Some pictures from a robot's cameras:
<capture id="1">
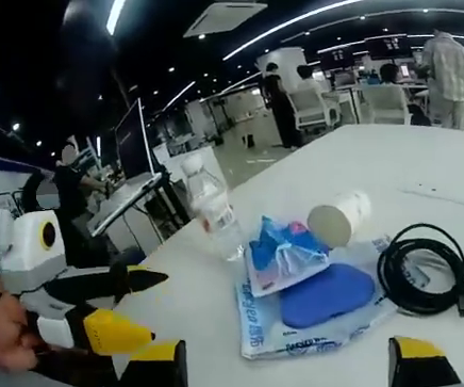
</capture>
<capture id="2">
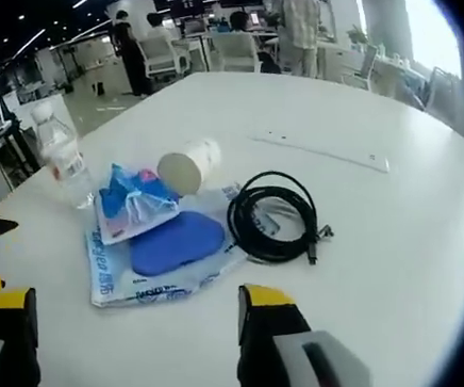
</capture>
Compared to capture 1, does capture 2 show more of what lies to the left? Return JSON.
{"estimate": "no"}

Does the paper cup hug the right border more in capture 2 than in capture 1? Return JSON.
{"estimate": "no"}

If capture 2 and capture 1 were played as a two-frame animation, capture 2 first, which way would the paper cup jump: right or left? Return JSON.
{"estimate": "right"}

